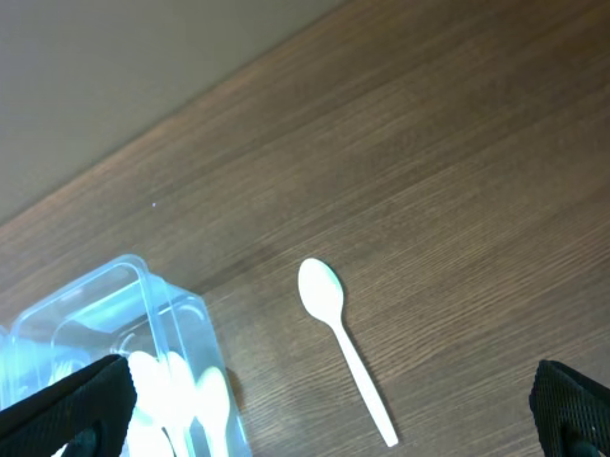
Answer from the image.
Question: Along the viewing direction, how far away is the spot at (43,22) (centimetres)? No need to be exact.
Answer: about 38 centimetres

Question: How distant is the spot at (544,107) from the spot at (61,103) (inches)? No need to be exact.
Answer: about 19 inches

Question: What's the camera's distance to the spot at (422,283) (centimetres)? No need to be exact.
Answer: about 34 centimetres

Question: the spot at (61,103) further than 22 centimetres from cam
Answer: yes

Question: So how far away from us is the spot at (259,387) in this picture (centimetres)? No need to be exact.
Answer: about 36 centimetres

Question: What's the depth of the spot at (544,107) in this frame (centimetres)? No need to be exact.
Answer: about 36 centimetres

